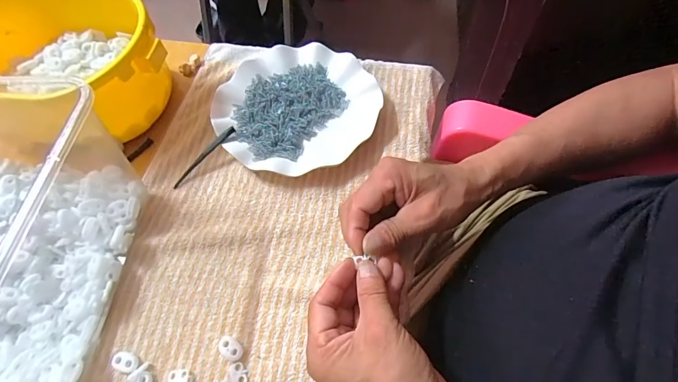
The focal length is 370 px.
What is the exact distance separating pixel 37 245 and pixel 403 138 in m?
0.366

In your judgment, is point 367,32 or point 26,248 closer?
point 26,248

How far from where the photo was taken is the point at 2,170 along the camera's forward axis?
1.143ft

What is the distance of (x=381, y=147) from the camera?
400 mm

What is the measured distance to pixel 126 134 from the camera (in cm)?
40.2

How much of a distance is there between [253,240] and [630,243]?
0.980 feet

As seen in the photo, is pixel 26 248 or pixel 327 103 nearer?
pixel 26 248

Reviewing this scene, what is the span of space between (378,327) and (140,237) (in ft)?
0.842

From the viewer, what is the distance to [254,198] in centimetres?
38.3

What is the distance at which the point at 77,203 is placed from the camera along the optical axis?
0.347m

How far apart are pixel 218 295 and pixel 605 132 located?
0.387m

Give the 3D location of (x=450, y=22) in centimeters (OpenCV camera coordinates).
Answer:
(42.6, -64.1, 139.3)

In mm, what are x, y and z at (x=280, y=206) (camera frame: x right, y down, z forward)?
(-60, 16, 376)

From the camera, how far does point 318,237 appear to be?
1.176ft

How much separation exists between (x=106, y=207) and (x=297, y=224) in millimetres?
183

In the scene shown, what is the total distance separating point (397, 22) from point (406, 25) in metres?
0.036

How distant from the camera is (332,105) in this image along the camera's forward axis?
0.428 m

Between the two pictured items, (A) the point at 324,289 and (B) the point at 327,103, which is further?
(B) the point at 327,103

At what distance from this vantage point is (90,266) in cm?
32.9

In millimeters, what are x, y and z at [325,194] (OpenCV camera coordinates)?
(-14, 4, 378)

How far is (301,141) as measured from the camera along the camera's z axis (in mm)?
405

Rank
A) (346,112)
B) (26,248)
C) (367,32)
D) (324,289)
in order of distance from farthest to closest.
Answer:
(367,32) → (346,112) → (26,248) → (324,289)

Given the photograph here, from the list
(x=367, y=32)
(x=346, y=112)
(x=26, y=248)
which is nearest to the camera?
(x=26, y=248)
